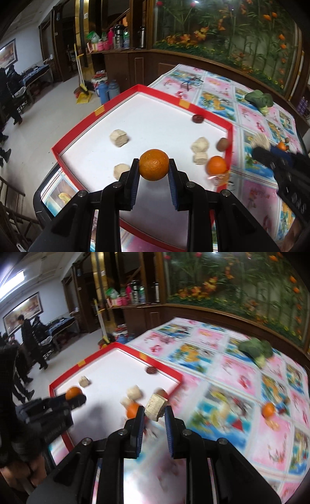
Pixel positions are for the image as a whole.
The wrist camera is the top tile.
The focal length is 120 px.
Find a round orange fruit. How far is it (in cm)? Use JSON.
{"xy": [153, 164], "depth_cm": 10.3}
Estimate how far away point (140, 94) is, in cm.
31.5
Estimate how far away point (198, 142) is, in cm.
19.0
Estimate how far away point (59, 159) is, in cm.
14.8
